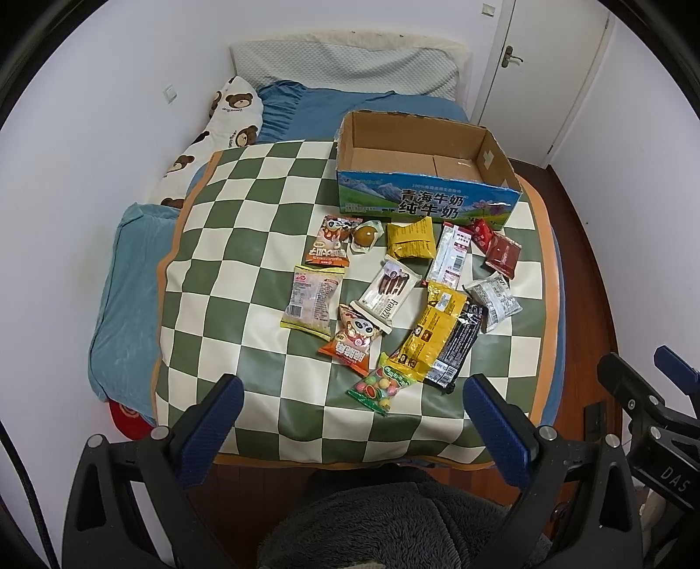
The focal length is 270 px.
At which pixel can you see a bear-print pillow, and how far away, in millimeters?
[227,114], 1023 millimeters

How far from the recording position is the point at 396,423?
40.8 cm

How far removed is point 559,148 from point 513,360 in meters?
2.231

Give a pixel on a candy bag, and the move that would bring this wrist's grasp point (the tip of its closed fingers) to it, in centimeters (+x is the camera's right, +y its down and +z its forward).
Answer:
[379,386], offset (4.5, 10.7, 28.1)

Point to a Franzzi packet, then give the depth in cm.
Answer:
(386, 295), 44.3 cm

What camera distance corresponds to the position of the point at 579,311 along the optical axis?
122.1 centimetres

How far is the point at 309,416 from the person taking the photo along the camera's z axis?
1.346 feet

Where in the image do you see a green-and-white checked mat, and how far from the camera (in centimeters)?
[245,271], 46.3 centimeters

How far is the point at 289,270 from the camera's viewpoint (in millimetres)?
474

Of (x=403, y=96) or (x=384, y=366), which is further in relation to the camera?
(x=403, y=96)

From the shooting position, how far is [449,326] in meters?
0.413

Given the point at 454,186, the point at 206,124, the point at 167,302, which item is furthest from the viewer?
the point at 206,124

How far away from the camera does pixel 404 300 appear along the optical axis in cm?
46.0

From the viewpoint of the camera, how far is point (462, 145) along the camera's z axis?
20.50 inches

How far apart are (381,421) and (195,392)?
0.326 m

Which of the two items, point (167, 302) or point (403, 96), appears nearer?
point (167, 302)

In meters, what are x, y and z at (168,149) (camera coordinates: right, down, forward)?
(-0.810, -0.654, 0.852)

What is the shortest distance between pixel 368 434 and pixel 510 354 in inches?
11.44

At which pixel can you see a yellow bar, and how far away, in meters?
[431,330], 0.420 meters

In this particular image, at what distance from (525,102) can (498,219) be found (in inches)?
68.56

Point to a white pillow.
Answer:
[345, 61]

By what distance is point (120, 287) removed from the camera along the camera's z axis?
2.209 ft

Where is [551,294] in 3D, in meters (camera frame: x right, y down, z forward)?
(0.404, -0.007, 0.433)
